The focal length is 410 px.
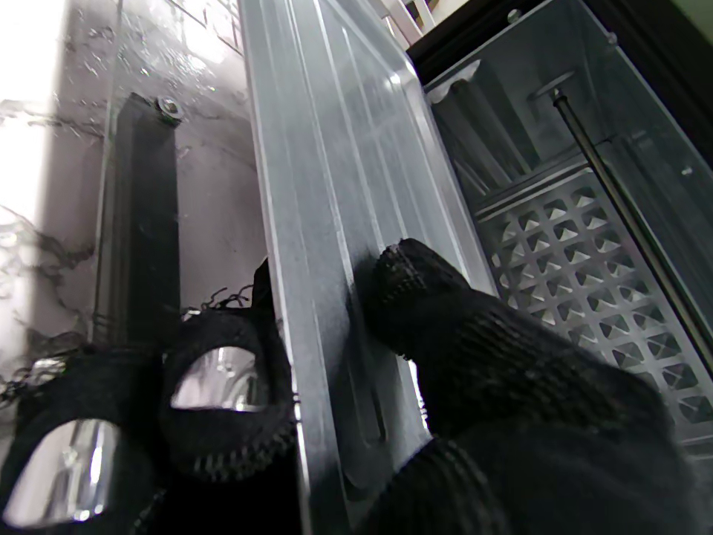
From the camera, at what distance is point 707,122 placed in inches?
6.32

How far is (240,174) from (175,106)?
0.069 metres

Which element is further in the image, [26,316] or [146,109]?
[146,109]

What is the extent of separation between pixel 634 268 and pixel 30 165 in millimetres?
364

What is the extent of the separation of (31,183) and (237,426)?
0.412ft

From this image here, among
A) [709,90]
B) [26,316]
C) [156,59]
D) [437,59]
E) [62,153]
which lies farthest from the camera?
[437,59]

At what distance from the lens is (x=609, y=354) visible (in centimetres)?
31.6

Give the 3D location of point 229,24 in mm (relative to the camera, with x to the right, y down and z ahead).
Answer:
(-92, -176, 287)

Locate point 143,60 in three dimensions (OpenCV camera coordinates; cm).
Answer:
(-10.8, -10.5, 19.5)

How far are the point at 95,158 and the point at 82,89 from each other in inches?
1.34

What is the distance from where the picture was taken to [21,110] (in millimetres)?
132

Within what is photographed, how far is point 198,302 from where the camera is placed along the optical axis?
0.534ft

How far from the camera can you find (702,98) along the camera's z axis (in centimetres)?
16.1

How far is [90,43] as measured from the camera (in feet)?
0.559

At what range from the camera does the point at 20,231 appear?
0.381ft

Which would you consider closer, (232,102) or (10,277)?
(10,277)

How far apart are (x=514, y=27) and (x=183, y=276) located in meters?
0.217

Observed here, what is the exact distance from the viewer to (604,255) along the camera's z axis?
330 millimetres

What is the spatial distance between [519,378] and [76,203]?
0.150 metres

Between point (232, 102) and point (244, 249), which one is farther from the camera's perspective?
point (232, 102)

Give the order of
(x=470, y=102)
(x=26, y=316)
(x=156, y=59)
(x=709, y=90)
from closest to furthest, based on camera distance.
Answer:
(x=26, y=316)
(x=709, y=90)
(x=156, y=59)
(x=470, y=102)

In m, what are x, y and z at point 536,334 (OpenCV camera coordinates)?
(0.029, 0.011, 0.069)

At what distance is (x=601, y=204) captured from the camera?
0.335 meters
